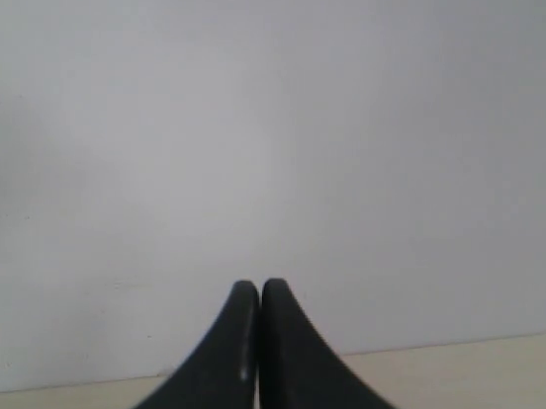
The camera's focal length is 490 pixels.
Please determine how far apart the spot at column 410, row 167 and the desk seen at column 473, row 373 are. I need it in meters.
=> I'd say 0.295 meters.
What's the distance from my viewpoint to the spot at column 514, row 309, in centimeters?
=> 68.5 centimeters, roughly.
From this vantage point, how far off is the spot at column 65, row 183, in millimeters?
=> Roughly 594 millimeters.
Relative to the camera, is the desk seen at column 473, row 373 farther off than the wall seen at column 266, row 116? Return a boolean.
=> True
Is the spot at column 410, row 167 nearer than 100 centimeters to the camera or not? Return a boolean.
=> True
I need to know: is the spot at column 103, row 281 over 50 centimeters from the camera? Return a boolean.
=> True
